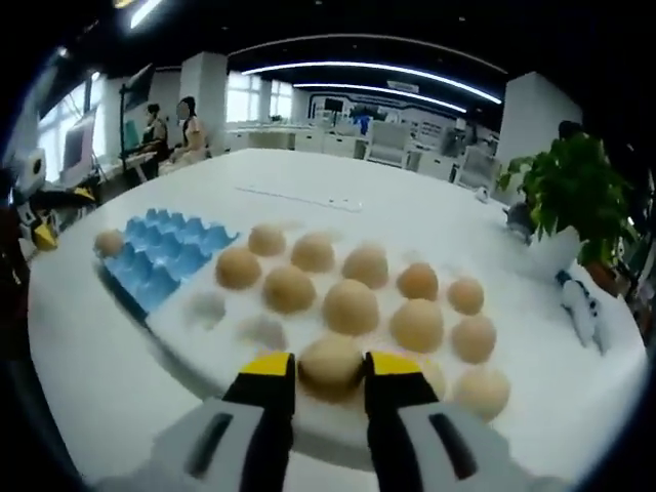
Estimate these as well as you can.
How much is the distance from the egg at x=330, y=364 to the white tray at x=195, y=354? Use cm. 9.1 cm
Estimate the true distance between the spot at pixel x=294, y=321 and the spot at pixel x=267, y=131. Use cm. 356.3 cm
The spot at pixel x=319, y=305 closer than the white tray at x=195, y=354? no
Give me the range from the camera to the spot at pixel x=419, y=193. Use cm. 57.2 cm
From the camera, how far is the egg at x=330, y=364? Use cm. 10.5 cm
